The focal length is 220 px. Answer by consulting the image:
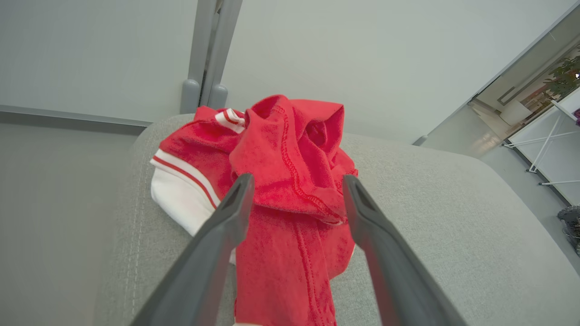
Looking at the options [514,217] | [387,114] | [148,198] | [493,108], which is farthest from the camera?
[493,108]

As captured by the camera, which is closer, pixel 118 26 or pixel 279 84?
pixel 118 26

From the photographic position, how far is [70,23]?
395 mm

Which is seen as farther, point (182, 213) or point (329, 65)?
point (329, 65)

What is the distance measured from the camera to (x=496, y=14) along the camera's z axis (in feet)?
2.03

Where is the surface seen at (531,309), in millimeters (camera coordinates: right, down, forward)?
(432, 265, 366)

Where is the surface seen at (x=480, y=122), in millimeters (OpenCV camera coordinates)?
(2746, -560, 3107)

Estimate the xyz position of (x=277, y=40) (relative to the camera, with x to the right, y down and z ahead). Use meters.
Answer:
(-0.030, -0.293, 0.535)

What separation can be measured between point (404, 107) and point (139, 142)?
876 millimetres

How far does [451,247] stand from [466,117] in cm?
345.2

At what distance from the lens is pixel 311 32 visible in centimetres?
54.0

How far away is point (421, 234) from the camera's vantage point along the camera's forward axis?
348 millimetres

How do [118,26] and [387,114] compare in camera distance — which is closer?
[118,26]

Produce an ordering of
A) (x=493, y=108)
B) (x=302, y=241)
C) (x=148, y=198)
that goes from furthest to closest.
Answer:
(x=493, y=108)
(x=148, y=198)
(x=302, y=241)

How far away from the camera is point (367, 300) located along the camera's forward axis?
24.0 centimetres

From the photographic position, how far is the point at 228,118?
21.6 centimetres

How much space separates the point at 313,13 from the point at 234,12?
178 millimetres

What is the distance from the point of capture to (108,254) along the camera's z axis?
0.745ft

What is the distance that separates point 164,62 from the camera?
503mm

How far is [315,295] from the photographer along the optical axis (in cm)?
16.9

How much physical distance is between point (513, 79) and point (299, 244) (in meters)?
4.87

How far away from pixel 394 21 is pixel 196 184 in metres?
0.64

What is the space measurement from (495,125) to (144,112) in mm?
4445
